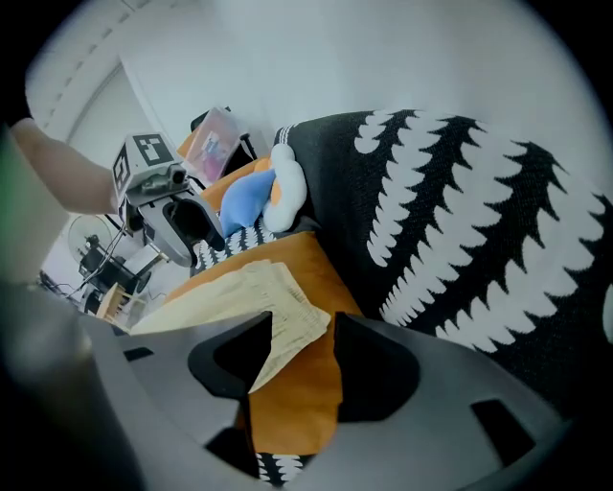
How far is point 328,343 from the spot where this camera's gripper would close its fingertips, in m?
0.076

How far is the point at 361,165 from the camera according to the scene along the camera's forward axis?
16.8 cm

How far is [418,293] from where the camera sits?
12.3 centimetres

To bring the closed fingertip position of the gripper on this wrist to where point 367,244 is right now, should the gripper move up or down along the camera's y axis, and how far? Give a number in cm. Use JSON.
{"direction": "up", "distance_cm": 5.1}

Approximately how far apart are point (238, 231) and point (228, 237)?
0.169 ft

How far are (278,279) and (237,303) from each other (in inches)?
2.71

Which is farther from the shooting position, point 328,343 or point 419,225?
point 328,343

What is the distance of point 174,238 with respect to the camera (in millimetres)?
135

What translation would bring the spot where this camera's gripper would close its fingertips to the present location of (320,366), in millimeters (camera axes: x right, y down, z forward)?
(22, 76, 16)

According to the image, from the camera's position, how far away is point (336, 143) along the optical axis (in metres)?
0.210

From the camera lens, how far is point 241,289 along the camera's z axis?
0.643ft

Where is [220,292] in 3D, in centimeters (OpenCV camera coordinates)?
(-13.1, 7.8, 19.7)

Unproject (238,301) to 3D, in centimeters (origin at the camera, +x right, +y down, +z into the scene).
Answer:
(-9.5, 8.3, 18.4)

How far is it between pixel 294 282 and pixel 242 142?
1.486m

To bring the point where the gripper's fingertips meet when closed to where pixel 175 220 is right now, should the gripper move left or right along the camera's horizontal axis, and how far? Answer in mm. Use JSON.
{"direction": "left", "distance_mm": 187}

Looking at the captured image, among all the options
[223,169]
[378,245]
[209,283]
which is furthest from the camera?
[223,169]

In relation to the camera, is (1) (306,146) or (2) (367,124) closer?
(2) (367,124)

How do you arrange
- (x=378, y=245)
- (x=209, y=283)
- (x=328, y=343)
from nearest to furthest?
1. (x=328, y=343)
2. (x=378, y=245)
3. (x=209, y=283)

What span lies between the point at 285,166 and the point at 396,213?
1.207 feet

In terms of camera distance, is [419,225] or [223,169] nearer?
[419,225]

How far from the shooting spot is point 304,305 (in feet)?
0.530

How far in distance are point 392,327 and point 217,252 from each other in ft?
1.861

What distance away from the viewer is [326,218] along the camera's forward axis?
1.095ft

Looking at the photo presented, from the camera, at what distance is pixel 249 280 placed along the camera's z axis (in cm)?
20.3

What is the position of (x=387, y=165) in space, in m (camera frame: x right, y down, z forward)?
(0.086, -0.081, 0.130)

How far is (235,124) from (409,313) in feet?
4.649

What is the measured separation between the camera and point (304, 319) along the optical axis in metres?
0.152
